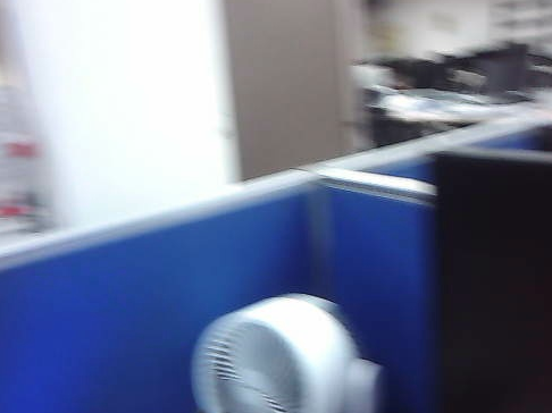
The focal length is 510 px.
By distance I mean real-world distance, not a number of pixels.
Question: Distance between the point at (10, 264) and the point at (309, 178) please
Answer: 0.45m

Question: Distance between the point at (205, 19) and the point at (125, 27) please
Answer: 0.27m

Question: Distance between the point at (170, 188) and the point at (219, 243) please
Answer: 0.98m

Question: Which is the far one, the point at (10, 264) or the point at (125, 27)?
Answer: the point at (125, 27)

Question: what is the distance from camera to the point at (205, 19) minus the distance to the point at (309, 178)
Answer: 0.87m

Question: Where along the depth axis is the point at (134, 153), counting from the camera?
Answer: 1.61m

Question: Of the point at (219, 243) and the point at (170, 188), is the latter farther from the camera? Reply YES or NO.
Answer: YES

